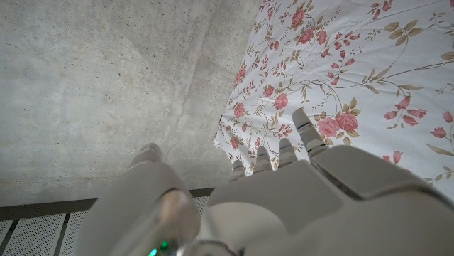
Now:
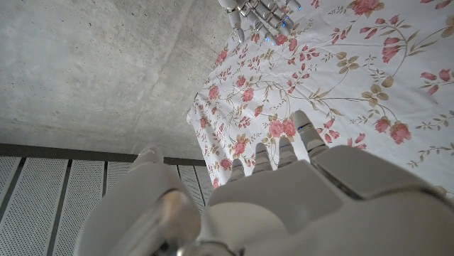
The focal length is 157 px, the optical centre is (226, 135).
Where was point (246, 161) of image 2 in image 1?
hidden
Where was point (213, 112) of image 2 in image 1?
[244, 129]
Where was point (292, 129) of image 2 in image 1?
[352, 123]
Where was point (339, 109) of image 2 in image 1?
[413, 83]
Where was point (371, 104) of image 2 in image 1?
out of view
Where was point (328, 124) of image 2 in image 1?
[402, 104]
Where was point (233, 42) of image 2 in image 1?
[249, 57]
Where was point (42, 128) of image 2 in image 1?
[82, 180]
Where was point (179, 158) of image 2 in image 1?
[209, 188]
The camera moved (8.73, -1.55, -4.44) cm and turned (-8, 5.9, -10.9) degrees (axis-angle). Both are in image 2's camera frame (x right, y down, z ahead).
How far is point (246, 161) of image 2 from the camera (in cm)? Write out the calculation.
In image 1: hidden, so can't triangulate
Depth by eye: about 57.3 cm
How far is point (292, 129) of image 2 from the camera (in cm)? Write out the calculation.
In image 1: (352, 123)
Lens distortion: small
Corrected for the turn = (352, 123) rotated by (8, -5.9, 10.9) degrees = (330, 124)
Disparity in x = 330 - 292 = 38 px
Pixels from centre = 330 - 226 = 104 px
Depth = (focal length * move right - pixels from centre * move ahead) / disparity = (157 * 8.73 - 104 * (-4.44)) / 38 = (1370.61 - (-461.76)) / 38 = 1832.37 / 38 = 48.2 cm
